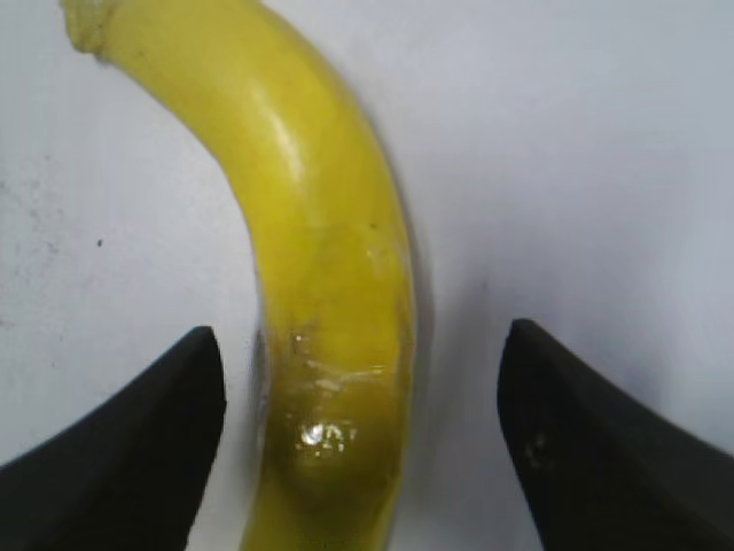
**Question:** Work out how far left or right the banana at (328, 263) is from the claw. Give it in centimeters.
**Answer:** Left: 0.7 centimetres

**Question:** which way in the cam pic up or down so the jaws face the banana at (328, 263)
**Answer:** Up

